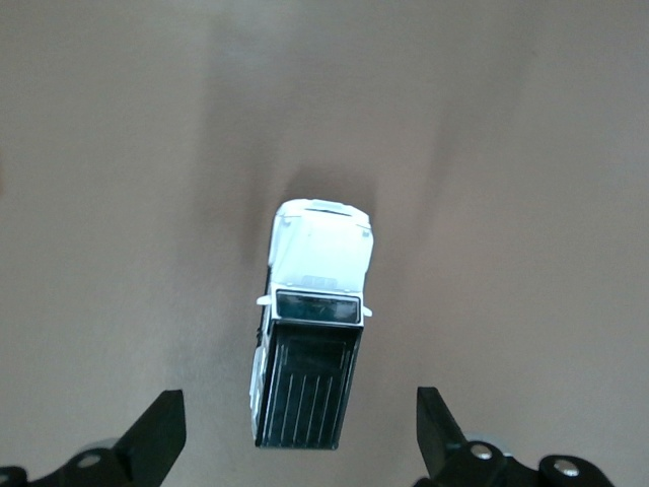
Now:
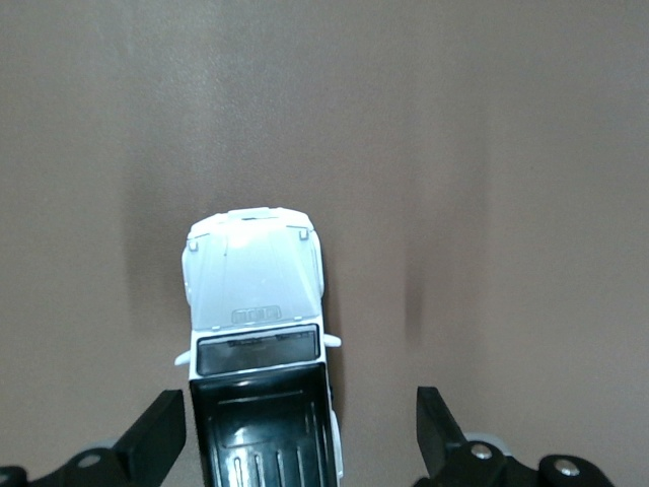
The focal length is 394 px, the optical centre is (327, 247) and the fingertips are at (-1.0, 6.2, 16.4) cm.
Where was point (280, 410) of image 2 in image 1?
[326, 350]
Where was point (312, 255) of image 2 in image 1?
[367, 248]
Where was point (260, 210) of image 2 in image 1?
[336, 204]
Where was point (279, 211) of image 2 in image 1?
[350, 209]
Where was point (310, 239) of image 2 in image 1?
[369, 237]
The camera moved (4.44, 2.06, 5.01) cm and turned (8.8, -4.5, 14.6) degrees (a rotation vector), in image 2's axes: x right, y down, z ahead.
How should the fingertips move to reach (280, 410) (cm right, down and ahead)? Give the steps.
In image 1: (326, 350)
Lens distortion: small
Corrected for the turn = (326, 350) rotated by (-8.8, 4.5, -14.6) degrees = (393, 411)
Disparity in x = 393 − 280 = 113 px
Pixels from centre = 393 − 327 = 66 px
Depth = (focal length × move right − pixels from centre × move ahead) ÷ disparity = (394 × 4.44 − 66 × 5.01) ÷ 113 = (1749.36 − 330.66) ÷ 113 = 1418.7 ÷ 113 = 12.6 cm
Right of the camera = (x − centre x) × depth ÷ focal length = (280 − 327) × 12.6 ÷ 394 = -1.5 cm
Down from the camera = (y − centre y) × depth ÷ focal length = (410 − 247) × 12.6 ÷ 394 = 5.2 cm
Offset = (right, down, depth) − fingertips = (-1.5, 5.2, 12.6) − (-1.0, 6.2, 16.4) = (-0.5, -1.0, -3.8) cm
Is that point where the fingertips would close? maybe
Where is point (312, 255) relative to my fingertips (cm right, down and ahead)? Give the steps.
In image 1: (367, 248)
Lens distortion: small
Corrected for the turn = (367, 248) rotated by (-8.8, 4.5, -14.6) degrees = (406, 294)
Disparity in x = 406 − 312 = 94 px
Pixels from centre = 406 − 327 = 79 px
Depth = (focal length × move right − pixels from centre × move ahead) ÷ disparity = (394 × 4.44 − 79 × 5.01) ÷ 94 = (1749.36 − 395.79) ÷ 94 = 1353.57 ÷ 94 = 14.4 cm
Right of the camera = (x − centre x) × depth ÷ focal length = (312 − 327) × 14.4 ÷ 394 = -0.5 cm
Down from the camera = (y − centre y) × depth ÷ focal length = (255 − 247) × 14.4 ÷ 394 = 0.3 cm
Offset = (right, down, depth) − fingertips = (-0.5, 0.3, 14.4) − (-1.0, 6.2, 16.4) = (0.5, -5.9, -2.0) cm
Is that point where the fingertips would close? no
